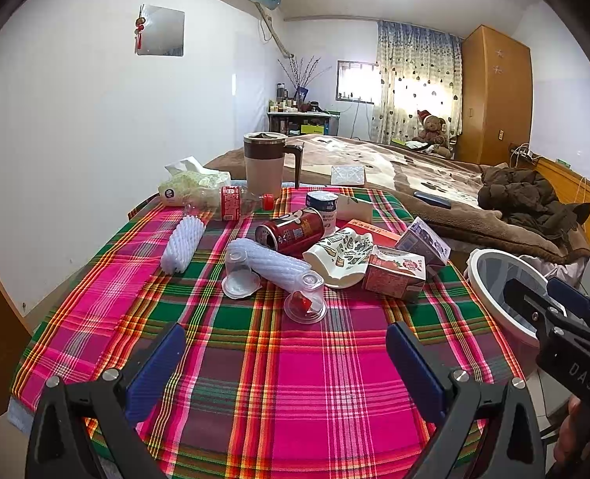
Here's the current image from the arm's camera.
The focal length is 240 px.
Give me the depth of the spot at x=107, y=338.
1. 0.360 m
2. 0.174 m
2
Check whether the distance from the camera to the spot at x=285, y=300 is below 0.4 m.
1. No
2. Yes
2
From this vantage point, how far off is the spot at x=397, y=329?
1. 0.055 m
2. 0.093 m
2
Is the spot at x=352, y=186 at less than 0.4 m from the camera?
1. No
2. Yes
1
I need to know which is nearer the camera, the spot at x=245, y=57 or the spot at x=88, y=299.
1. the spot at x=245, y=57
2. the spot at x=88, y=299
2
Camera-to-spot at x=98, y=225 range?
1. 0.443 m
2. 2.077 m
3. 0.959 m
4. 4.496 m
3
